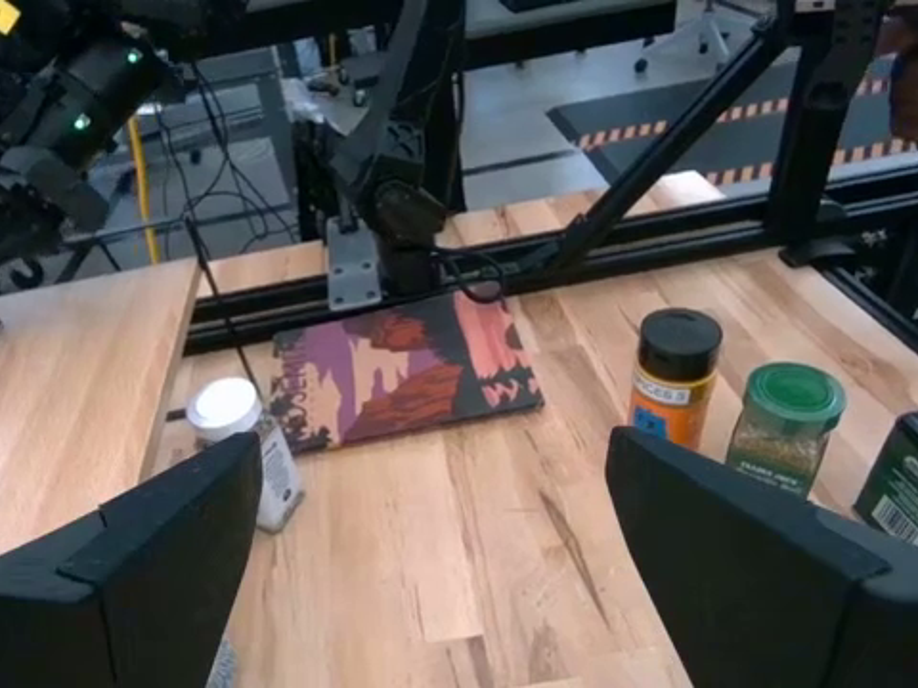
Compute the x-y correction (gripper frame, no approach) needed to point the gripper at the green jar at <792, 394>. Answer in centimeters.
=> 19.7 centimeters right; 7.3 centimeters down
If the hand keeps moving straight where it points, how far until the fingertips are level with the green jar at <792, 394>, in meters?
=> 0.193 meters
